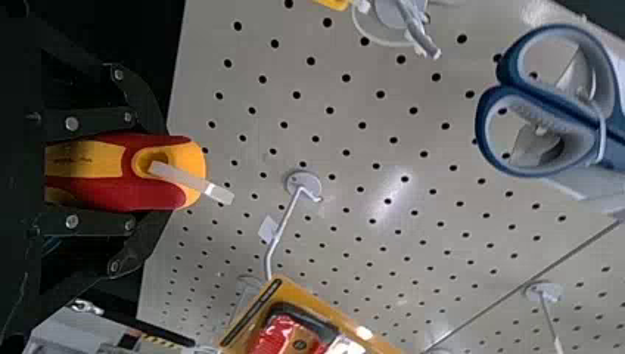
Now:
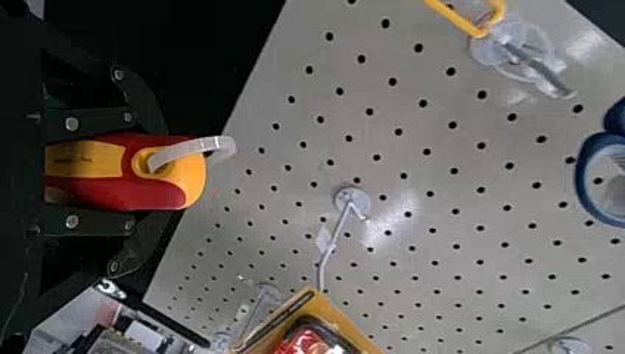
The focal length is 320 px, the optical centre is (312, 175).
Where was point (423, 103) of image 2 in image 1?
[346, 78]
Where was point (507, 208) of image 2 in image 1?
[453, 168]
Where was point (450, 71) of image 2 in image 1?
[363, 41]
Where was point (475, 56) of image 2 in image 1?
[384, 22]
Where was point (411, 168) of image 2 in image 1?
[352, 144]
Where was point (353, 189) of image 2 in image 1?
[300, 173]
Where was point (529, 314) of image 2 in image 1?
[499, 266]
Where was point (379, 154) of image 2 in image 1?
[317, 135]
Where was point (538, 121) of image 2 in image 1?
[463, 77]
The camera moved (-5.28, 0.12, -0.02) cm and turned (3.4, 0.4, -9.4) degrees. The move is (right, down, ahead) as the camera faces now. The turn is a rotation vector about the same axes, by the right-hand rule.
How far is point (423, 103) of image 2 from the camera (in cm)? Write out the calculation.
Same point in image 1: (346, 78)
Lens distortion: small
Without the rotation = (346, 78) rotated by (-3.4, -0.4, 9.4) degrees = (357, 105)
Shift in x = 357 - 423 = -66 px
Pixels from centre = 357 - 312 = 45 px
Depth = (focal length * move right - pixels from centre * move ahead) / shift = (320 * (-5.28) - 45 * (-0.02)) / (-66) = (-1689.6 - (-0.9)) / (-66) = -1688.7 / (-66) = 25.6 cm
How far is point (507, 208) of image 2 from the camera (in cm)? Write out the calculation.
Same point in image 1: (453, 168)
Lens distortion: small
Without the rotation = (453, 168) rotated by (-3.4, -0.4, 9.4) degrees = (448, 210)
Shift in x = 448 - 507 = -59 px
Pixels from centre = 448 - 312 = 136 px
Depth = (focal length * move right - pixels from centre * move ahead) / shift = (320 * (-5.28) - 136 * (-0.02)) / (-59) = (-1689.6 - (-2.72)) / (-59) = -1686.88 / (-59) = 28.6 cm
